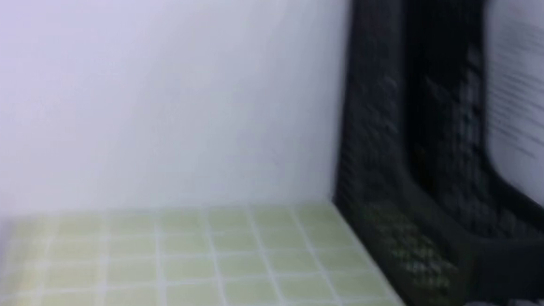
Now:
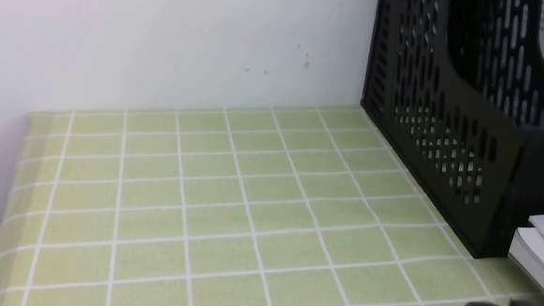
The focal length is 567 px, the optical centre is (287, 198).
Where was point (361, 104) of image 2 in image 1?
[331, 200]
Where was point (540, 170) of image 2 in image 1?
[500, 282]
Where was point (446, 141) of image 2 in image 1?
[413, 246]
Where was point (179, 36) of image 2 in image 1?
[160, 143]
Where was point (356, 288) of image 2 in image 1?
out of view
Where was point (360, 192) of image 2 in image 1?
[334, 293]
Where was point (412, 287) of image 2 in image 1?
out of view
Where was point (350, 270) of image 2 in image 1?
out of view
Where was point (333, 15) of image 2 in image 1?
[304, 122]
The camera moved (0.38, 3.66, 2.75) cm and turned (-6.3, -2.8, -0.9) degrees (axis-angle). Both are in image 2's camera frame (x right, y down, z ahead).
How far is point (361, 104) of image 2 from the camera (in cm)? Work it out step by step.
In image 1: (331, 200)
Lens distortion: small
Without the rotation = (331, 200) rotated by (6.3, 2.8, 0.9) degrees = (360, 138)
Parallax in y = 138 − 104 = 34 px
Pixels from centre = 138 − 198 = -60 px
Depth = (focal length × move down − pixels from centre × move ahead) / parallax = (567 × 3.66 − (-60) × 2.75) / 34 = (2075.22 − (-165)) / 34 = 2240.22 / 34 = 65.9 cm
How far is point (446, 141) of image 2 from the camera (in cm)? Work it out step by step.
In image 1: (413, 246)
Lens distortion: small
Without the rotation = (413, 246) rotated by (6.3, 2.8, 0.9) degrees = (442, 186)
Parallax in y = 186 − 141 = 45 px
Pixels from centre = 186 − 198 = -12 px
Depth = (focal length × move down − pixels from centre × move ahead) / parallax = (567 × 3.66 − (-12) × 2.75) / 45 = (2075.22 − (-33)) / 45 = 2108.22 / 45 = 46.8 cm
